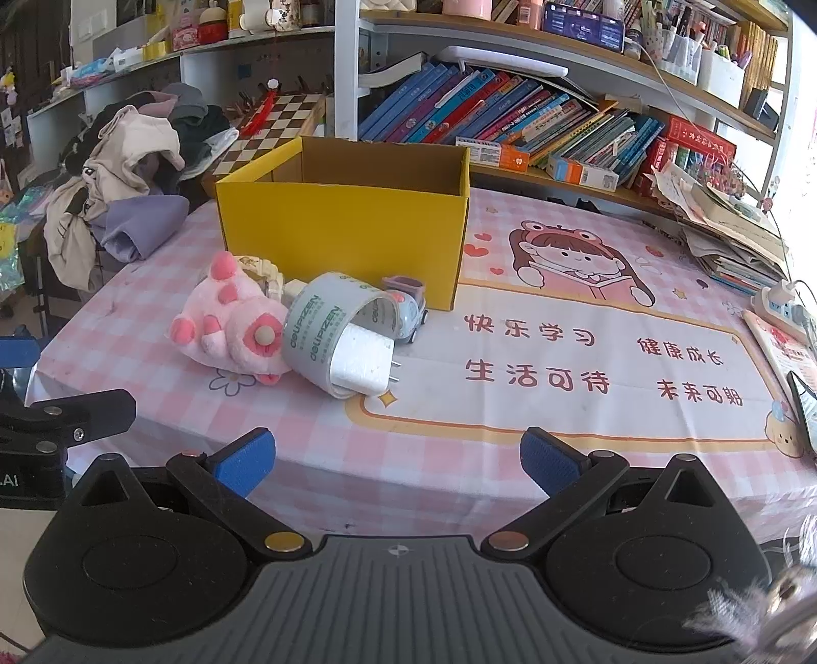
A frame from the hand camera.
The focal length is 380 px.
Can I get the width of the tape roll near (333,301)? Reply in plain English.
81 mm, roughly.
From this vantage point, how far off is the pink plush toy? Reply in plain English.
I'd estimate 258 mm.
Of the cardboard box near (316,206) and the tape roll near (333,301), which one is farther from the camera? Reply in plain English.
The cardboard box, by depth.
